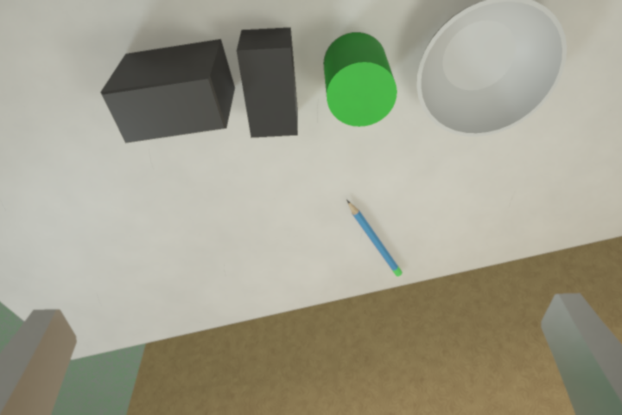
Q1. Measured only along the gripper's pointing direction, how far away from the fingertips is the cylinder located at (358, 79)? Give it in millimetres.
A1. about 230 mm

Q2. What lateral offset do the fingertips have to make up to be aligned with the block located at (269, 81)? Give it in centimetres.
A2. left: 2.7 cm

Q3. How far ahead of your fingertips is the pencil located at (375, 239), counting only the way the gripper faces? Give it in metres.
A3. about 0.272 m

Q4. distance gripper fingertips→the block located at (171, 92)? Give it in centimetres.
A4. about 24.3 cm

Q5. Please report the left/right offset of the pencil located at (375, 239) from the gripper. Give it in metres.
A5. right: 0.062 m

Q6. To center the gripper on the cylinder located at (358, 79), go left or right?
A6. right

